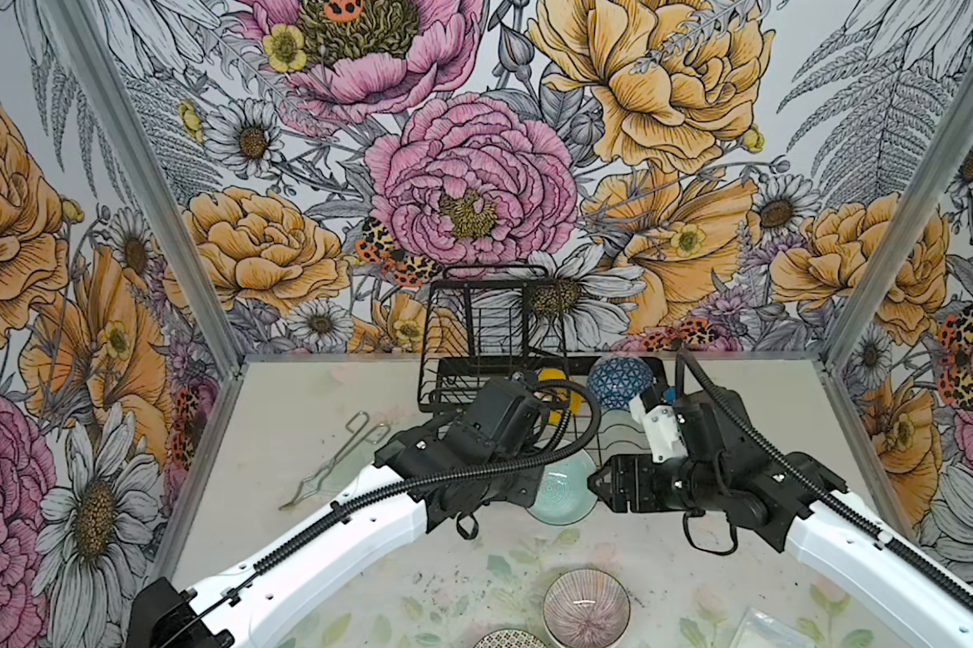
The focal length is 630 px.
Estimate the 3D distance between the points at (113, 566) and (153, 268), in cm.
46.5
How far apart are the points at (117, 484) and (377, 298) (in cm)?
52.2
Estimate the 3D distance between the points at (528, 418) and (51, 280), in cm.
63.6
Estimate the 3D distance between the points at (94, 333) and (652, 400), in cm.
75.1
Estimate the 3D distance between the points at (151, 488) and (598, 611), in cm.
72.0
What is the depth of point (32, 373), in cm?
75.3
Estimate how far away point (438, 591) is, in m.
0.934
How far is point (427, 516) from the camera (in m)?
0.533
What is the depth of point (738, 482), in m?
0.581
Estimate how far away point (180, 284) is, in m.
1.090
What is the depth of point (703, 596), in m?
0.931
